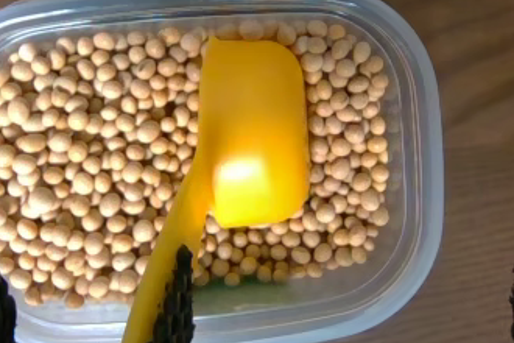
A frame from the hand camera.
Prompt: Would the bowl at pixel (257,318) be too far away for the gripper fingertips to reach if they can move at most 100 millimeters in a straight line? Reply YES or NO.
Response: NO

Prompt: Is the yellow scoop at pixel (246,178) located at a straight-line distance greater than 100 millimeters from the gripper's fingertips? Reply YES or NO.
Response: NO

